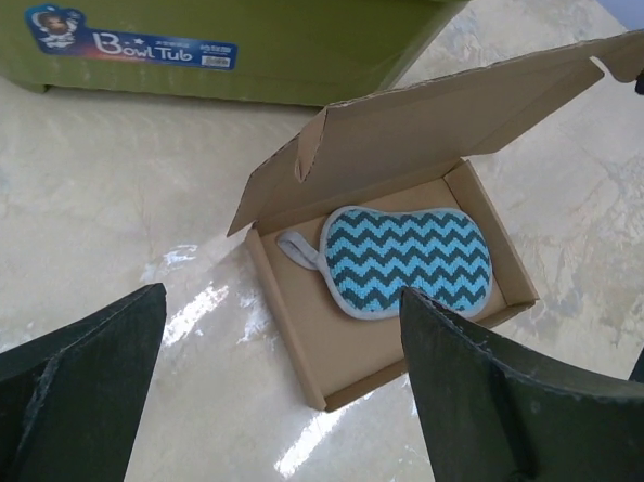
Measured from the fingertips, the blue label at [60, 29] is 213 mm away.
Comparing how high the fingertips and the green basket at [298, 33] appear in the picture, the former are lower.
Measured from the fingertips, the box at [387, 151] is 137 mm away.
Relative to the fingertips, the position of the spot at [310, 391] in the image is lower.
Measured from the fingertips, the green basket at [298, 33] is 180 mm away.
